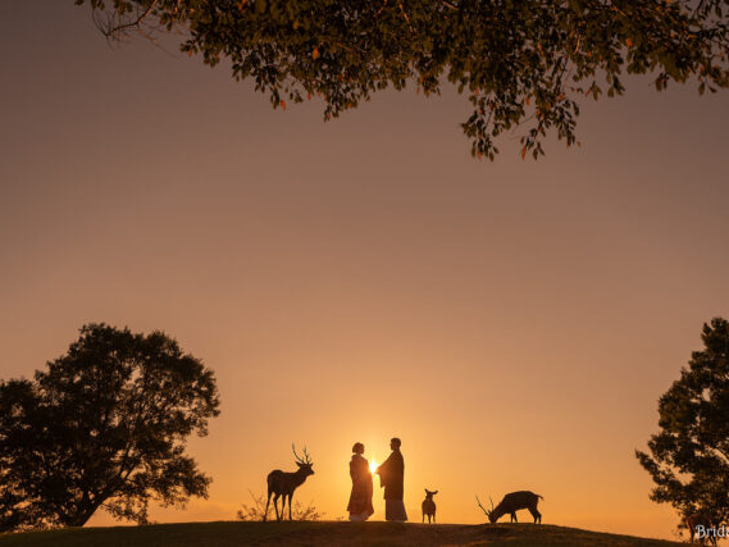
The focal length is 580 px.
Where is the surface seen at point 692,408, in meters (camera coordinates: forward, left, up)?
(28.43, -16.35, -6.70)

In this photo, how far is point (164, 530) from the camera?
23.8 metres

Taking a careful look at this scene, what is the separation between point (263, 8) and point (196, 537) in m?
19.0

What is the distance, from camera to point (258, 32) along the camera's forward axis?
40.6 ft

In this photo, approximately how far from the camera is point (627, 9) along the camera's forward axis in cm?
1204

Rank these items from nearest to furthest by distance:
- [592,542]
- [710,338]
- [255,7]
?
[255,7] < [592,542] < [710,338]

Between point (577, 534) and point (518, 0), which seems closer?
point (518, 0)

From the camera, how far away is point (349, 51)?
14.3 meters

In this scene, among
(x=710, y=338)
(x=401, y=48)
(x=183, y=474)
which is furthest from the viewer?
(x=183, y=474)

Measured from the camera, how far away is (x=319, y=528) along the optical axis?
72.2 ft

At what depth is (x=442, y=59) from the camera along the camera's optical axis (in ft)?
43.7

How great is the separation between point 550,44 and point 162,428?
1218 inches

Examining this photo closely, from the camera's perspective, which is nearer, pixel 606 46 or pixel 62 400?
pixel 606 46

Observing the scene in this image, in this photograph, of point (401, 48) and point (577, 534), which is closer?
point (401, 48)

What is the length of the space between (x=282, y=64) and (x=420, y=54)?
3.57 metres

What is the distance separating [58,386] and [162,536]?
15696 millimetres

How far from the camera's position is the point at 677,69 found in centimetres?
1259

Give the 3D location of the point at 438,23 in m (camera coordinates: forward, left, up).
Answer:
(13.02, -1.68, 5.63)

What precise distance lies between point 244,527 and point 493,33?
19947 millimetres

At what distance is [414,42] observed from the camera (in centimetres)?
1391

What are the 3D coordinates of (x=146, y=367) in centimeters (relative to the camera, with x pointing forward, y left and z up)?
(3630, 1345, -578)

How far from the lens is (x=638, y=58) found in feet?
41.9

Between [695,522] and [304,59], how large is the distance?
88.1ft
